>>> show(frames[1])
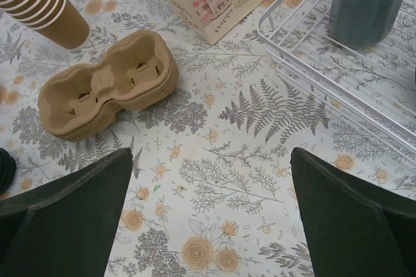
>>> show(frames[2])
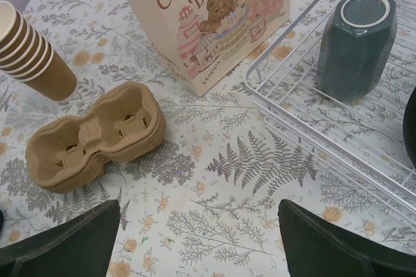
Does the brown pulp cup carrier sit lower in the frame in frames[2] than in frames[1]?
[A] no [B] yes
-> [B]
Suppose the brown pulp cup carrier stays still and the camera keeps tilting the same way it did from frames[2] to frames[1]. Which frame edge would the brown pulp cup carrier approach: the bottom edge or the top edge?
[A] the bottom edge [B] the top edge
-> [B]
